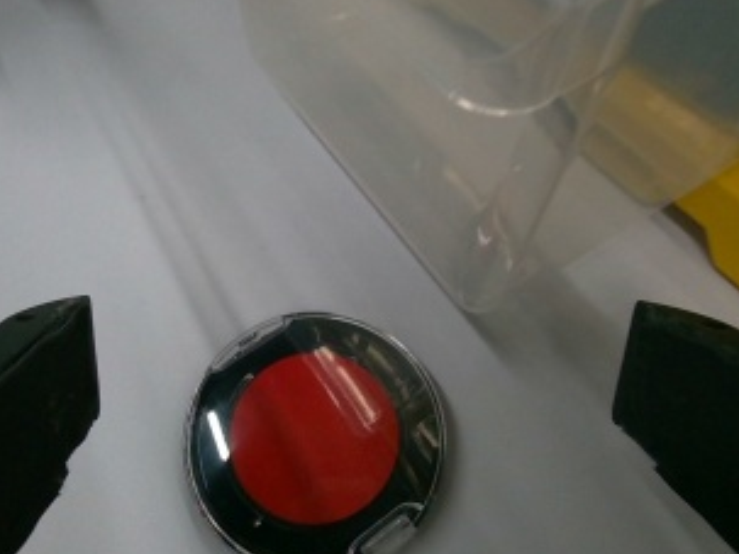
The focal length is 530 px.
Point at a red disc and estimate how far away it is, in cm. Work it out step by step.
Pixel: (315, 425)
Edges: (315, 352), (315, 523)
Size in the image = 523 − 352 = 171 px
Physical size ≈ 3.9 cm
Depth = focal length × physical size / size in the image = 530 × 3.9 / 171 = 12.1 cm
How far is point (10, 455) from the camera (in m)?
0.064
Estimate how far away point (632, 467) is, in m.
0.124
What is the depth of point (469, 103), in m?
0.187
